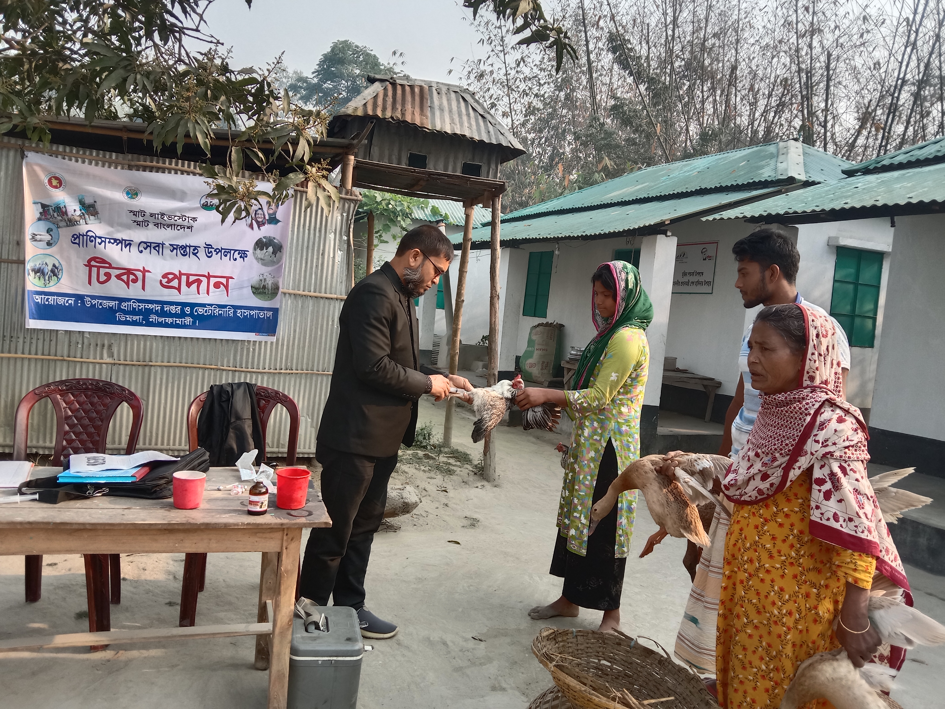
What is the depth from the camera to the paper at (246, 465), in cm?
216.3
